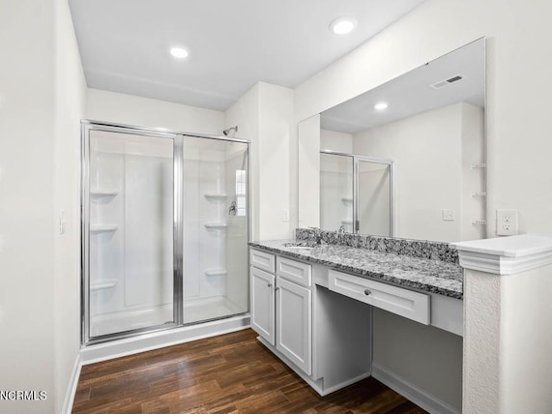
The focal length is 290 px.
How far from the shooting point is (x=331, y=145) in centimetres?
251

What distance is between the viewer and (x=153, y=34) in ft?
6.71

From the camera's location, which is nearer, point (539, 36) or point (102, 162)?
point (539, 36)

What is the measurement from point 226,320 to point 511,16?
2926 millimetres

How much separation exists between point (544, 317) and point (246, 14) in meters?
2.15

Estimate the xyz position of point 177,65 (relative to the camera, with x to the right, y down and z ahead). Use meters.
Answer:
(-0.86, -1.24, 2.48)

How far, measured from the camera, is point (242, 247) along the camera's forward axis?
9.92ft

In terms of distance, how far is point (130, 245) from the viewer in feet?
9.22

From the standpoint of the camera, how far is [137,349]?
2375mm

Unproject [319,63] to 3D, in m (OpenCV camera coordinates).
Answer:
(0.37, -1.23, 2.46)

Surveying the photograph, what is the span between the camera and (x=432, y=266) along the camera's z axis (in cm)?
155

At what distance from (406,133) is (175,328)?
2494mm

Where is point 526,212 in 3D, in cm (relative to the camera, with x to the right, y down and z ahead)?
(113, 2, 132)

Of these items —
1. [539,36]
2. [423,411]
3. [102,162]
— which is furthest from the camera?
[102,162]

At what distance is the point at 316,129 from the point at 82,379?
267 cm

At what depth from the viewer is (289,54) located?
2331 millimetres

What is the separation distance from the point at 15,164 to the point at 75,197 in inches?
32.5

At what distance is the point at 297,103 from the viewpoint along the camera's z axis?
9.56 ft

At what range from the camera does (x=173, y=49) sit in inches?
88.6

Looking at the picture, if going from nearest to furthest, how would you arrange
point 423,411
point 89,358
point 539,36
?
point 539,36
point 423,411
point 89,358

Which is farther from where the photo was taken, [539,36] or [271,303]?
[271,303]

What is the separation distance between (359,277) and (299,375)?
3.26 ft

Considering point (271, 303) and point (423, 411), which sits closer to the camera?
point (423, 411)
